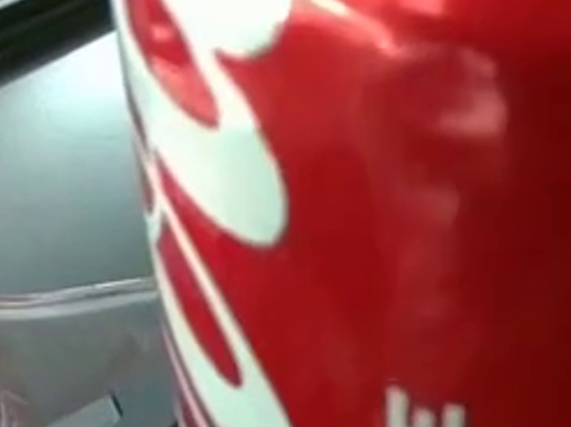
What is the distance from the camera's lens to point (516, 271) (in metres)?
0.04

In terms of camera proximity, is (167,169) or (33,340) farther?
(33,340)

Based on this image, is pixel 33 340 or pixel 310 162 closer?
pixel 310 162

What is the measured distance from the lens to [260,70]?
47 mm

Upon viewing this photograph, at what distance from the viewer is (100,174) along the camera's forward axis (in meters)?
0.30

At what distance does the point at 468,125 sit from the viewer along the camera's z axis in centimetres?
4.1

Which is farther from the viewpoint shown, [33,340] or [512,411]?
[33,340]

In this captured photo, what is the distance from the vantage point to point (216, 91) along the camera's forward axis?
0.05 meters

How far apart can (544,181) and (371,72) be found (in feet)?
0.04

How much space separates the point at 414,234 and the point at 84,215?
9.88 inches

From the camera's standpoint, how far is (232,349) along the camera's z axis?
55mm

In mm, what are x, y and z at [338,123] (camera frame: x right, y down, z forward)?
(3, -5, 44)

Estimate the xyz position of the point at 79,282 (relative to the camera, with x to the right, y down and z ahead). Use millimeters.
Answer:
(-64, 22, 257)

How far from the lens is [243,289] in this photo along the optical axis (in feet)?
0.17

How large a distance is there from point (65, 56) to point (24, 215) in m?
0.11

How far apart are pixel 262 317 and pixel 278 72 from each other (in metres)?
0.02

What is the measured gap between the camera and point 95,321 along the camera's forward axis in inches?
9.55

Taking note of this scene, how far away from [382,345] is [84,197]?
0.26 m

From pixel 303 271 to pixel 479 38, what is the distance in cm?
1.8

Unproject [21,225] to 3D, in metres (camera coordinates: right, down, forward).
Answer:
(-0.089, 0.004, 0.283)

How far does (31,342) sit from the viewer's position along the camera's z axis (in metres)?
0.24
